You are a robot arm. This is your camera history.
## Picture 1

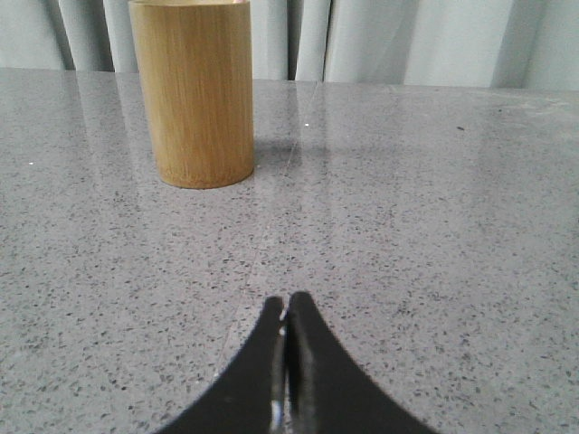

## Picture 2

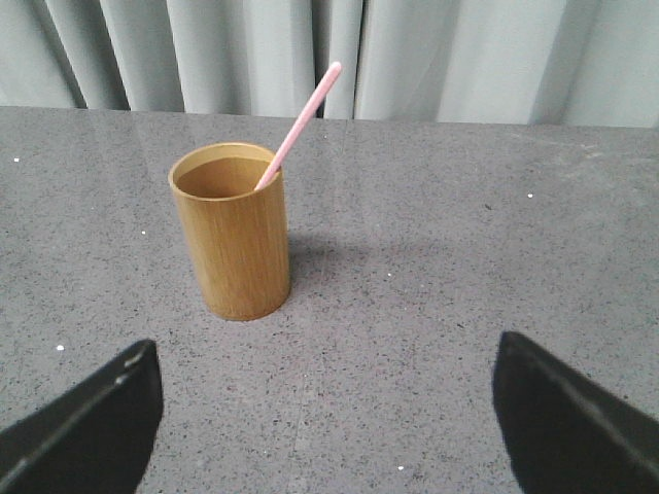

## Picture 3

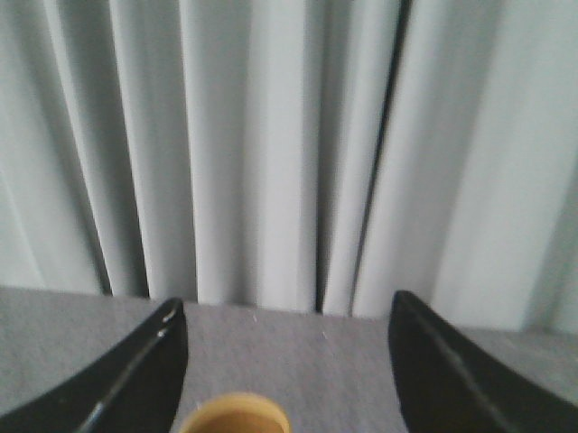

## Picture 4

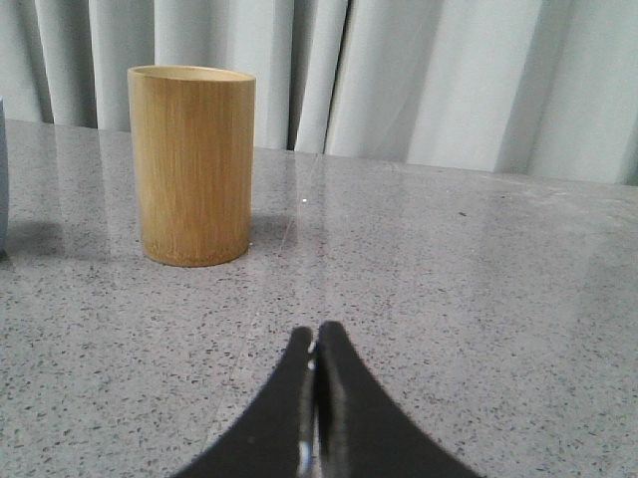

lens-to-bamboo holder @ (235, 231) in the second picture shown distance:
36.2 cm
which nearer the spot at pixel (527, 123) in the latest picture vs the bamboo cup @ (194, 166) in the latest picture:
the bamboo cup @ (194, 166) in the latest picture
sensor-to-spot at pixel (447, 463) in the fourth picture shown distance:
6.3 cm
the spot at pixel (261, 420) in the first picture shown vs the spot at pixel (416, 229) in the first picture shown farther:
the spot at pixel (416, 229) in the first picture shown
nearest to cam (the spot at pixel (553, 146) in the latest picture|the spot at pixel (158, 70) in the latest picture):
the spot at pixel (158, 70) in the latest picture
